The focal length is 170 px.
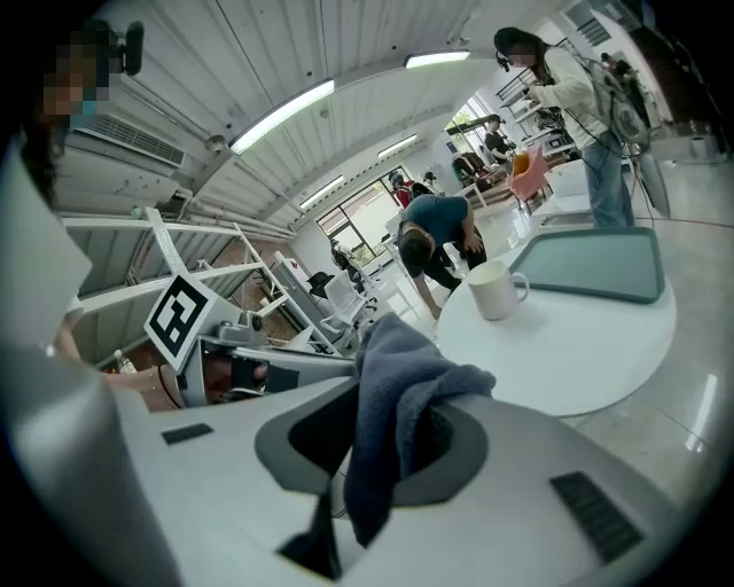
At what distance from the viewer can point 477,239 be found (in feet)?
3.555

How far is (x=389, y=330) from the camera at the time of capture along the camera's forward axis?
0.363ft

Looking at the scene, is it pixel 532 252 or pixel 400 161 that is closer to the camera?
pixel 532 252

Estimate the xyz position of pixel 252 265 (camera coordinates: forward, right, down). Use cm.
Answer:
(139.7, -109.4, -23.7)

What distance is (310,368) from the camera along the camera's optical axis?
0.381ft

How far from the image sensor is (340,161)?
9.721 ft

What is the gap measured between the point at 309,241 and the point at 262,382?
445.9 centimetres

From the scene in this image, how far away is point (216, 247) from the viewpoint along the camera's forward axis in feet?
4.362

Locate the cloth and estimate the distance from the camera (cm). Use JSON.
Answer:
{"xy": [396, 391], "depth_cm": 7.5}

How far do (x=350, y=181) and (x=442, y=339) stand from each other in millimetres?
4671

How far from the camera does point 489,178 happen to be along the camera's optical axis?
3.866 metres

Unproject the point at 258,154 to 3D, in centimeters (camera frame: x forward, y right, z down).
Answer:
(167.0, -148.6, -179.3)

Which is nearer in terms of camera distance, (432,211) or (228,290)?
(432,211)

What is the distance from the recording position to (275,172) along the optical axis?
2.269 meters

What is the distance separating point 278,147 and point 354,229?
250.7 centimetres

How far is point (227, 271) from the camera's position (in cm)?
104.5

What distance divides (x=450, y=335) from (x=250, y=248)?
1.886 meters

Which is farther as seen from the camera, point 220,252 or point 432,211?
point 220,252
